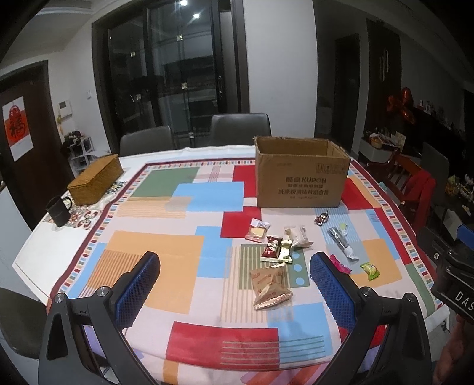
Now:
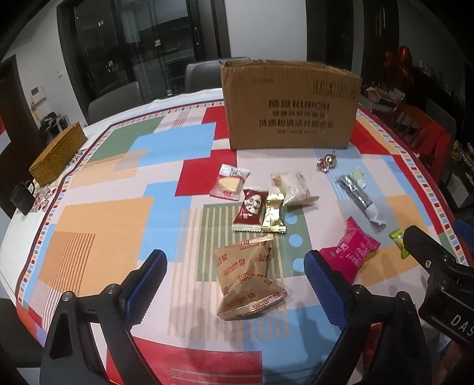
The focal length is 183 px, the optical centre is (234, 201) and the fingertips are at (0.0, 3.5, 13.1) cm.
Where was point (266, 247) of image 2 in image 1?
[281, 269]
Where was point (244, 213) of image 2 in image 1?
[268, 251]
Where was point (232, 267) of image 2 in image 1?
[263, 279]
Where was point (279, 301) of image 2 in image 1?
[288, 298]
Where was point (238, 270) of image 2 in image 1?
[267, 280]
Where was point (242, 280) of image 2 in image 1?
[270, 285]
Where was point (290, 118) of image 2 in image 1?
[299, 188]
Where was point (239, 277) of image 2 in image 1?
[268, 283]
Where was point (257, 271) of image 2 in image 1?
[277, 281]
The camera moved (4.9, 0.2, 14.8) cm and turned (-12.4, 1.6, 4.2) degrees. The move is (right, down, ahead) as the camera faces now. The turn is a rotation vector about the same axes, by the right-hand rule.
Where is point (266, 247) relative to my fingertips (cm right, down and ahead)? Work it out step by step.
In image 1: (281, 269)
Lens distortion: too large to triangulate
Estimated depth ≈ 17.2 cm
Right of the camera ≈ 3.1 cm
Down from the camera ≈ 4.5 cm
From the fingertips = (right, down, depth) − fingertips = (3.1, 4.5, 17.2) − (0.0, 3.5, 13.1) = (3.1, 1.0, 4.1) cm
If I closed now, would that point be between the fingertips? no
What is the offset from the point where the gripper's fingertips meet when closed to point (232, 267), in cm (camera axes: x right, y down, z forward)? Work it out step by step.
In image 1: (263, 279)
Lens distortion: too large to triangulate
Estimated depth ≈ 16.2 cm
Right of the camera ≈ -0.3 cm
Down from the camera ≈ 6.1 cm
From the fingertips = (right, down, depth) − fingertips = (-0.3, 6.1, 16.2) − (0.0, 3.5, 13.1) = (-0.3, 2.6, 3.1) cm
If I closed now, would that point be between the fingertips? no
